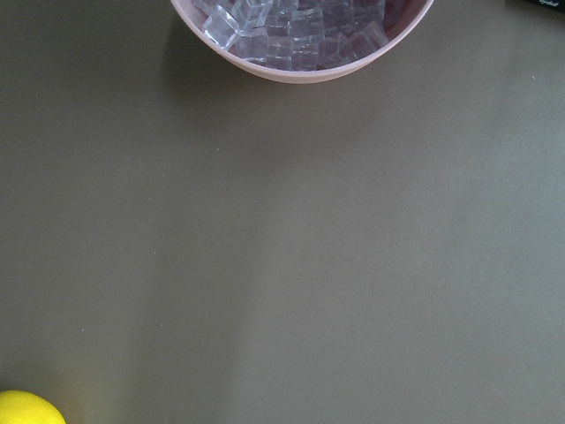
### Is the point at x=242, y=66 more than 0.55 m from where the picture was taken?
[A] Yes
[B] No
[B]

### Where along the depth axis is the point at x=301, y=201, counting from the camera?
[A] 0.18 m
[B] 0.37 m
[B]

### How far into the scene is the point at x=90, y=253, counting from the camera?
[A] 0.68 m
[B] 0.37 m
[B]

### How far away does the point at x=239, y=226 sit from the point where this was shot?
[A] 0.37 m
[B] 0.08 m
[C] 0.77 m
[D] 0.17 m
[A]

